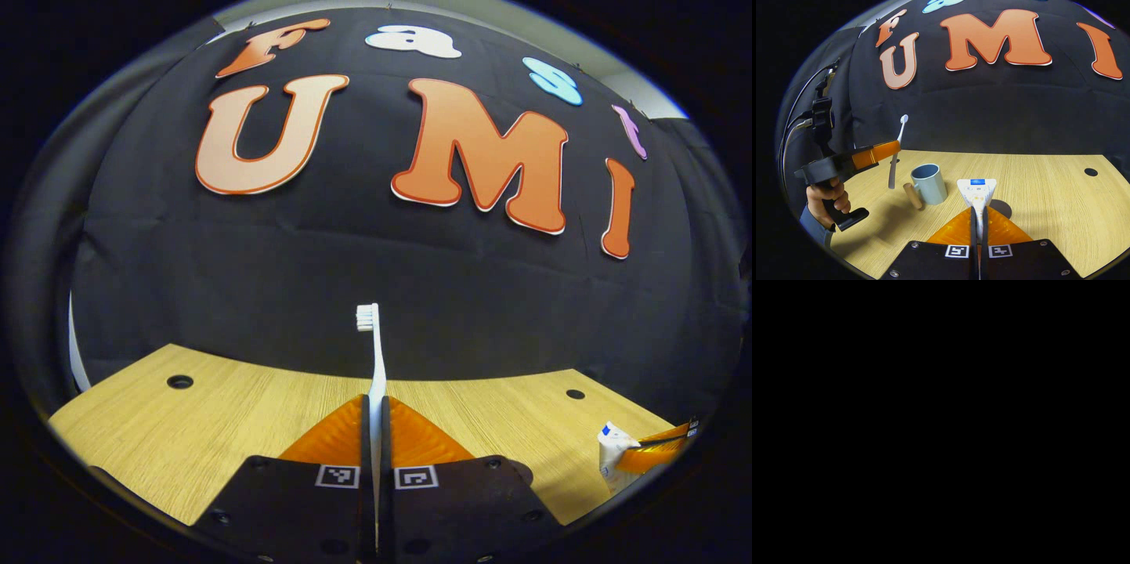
What's the additional depth of the blue-grey cup located at (x=928, y=183) compared with the white toothpaste tube located at (x=977, y=188)? Measure in centimetres. -> 13.4 cm.
What's the additional depth of the spot at (x=991, y=169) compared with the dark round coaster located at (x=1003, y=207)? Measure in centimetres. -> 16.2 cm.
What's the additional depth of the spot at (x=886, y=206) compared with the wooden handle located at (x=912, y=196)? Measure in centimetres. -> 6.9 cm.
What's the additional depth of the spot at (x=997, y=191) compared with the spot at (x=998, y=205)? Measure in centimetres. -> 4.7 cm.
